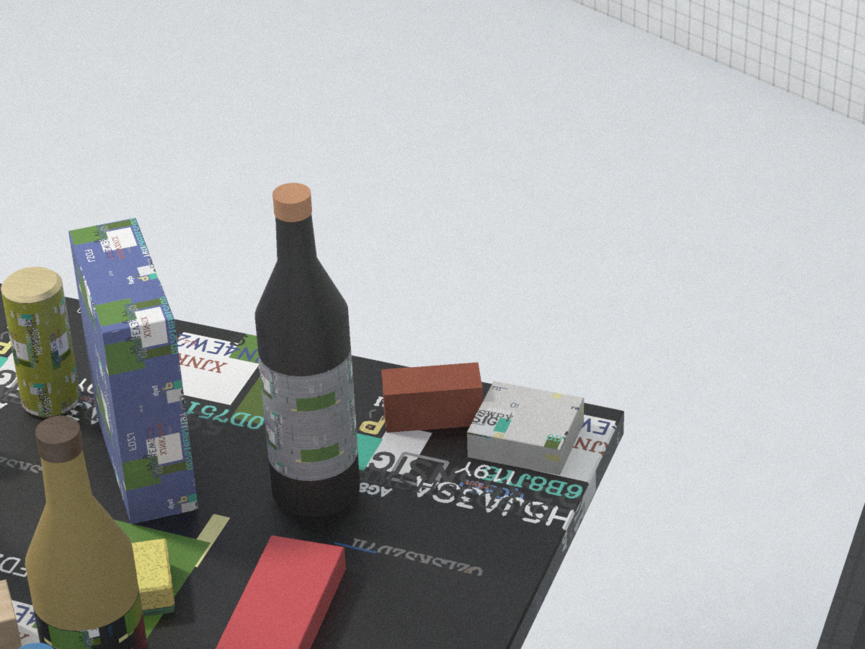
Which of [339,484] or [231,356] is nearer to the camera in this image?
[339,484]

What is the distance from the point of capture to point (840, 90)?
4.097 meters

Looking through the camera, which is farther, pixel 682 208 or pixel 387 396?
pixel 682 208

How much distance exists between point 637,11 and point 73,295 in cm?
133.1

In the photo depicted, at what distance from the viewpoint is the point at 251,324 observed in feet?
11.986

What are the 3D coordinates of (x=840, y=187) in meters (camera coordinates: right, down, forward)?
(0.721, -0.242, 3.925)

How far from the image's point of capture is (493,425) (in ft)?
6.298

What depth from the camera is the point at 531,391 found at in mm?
1956

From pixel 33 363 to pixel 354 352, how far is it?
164.3 centimetres

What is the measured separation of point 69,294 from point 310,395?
200.9cm

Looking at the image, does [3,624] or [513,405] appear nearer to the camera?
[3,624]

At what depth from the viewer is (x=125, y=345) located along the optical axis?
5.800 feet

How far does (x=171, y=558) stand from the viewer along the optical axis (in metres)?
1.839

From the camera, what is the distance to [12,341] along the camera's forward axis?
195.3 cm

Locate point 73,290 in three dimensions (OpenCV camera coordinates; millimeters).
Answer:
(-607, -58, 3748)

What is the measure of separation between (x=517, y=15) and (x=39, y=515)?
9.010 feet

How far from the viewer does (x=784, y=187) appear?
3933 mm
